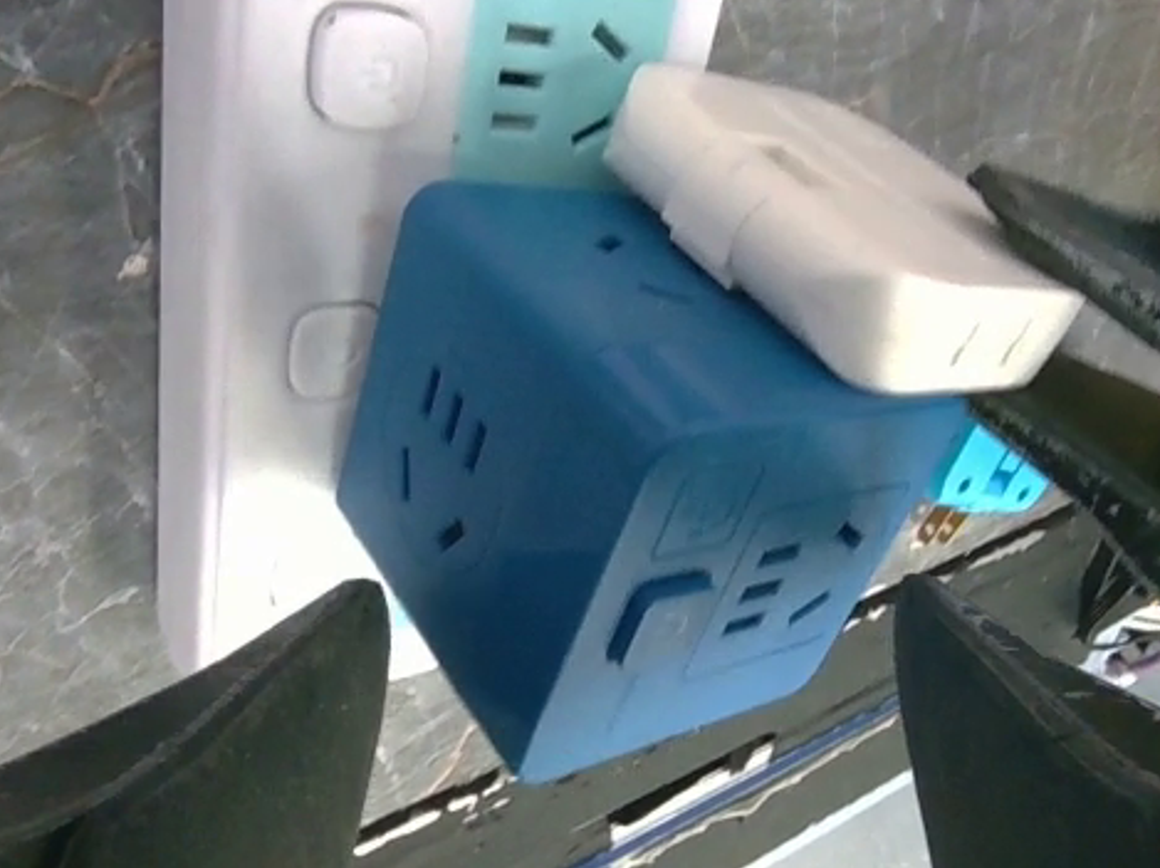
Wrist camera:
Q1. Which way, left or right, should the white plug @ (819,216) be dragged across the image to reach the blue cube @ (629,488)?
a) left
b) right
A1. a) left

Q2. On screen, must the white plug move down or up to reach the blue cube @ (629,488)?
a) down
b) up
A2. a) down

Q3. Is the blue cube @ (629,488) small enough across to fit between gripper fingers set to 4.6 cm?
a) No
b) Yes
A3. a) No

